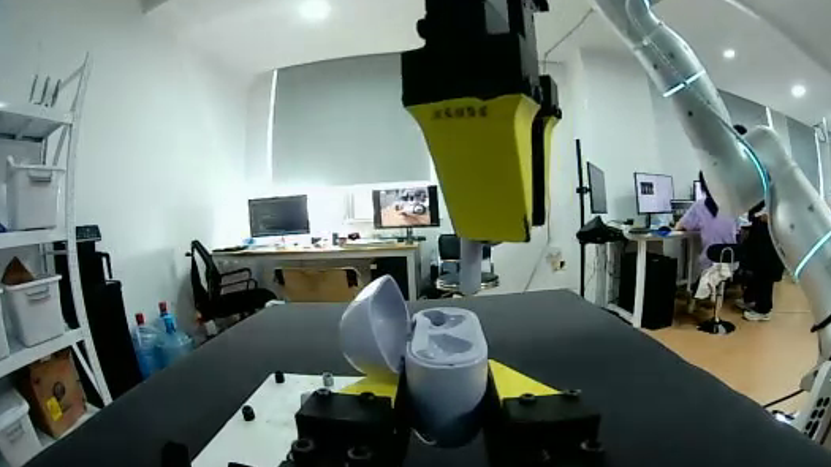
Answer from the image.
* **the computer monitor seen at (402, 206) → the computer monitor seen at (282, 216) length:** 104 cm
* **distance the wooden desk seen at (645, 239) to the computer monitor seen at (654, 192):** 64 cm
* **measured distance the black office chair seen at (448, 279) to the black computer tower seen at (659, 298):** 156 cm
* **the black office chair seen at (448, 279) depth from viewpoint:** 187 cm
